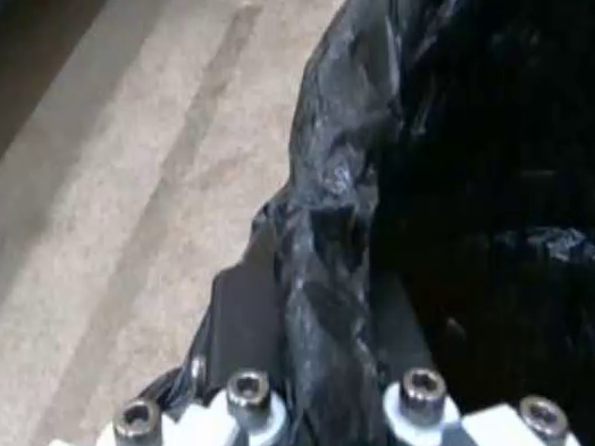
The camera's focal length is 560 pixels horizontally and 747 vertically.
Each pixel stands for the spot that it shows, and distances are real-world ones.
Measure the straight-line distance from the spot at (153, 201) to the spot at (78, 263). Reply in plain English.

roughly 4.4 in

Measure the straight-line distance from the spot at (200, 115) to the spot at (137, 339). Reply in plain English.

roughly 12.2 in

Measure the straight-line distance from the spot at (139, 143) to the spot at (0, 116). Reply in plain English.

roughly 12.2 in

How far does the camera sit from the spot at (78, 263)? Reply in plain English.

Looks like 26.2 in.

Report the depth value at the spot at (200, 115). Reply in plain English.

I'd say 31.7 in.

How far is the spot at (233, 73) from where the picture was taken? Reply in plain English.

Roughly 33.6 in.

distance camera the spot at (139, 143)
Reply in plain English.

It's 31.2 in away.

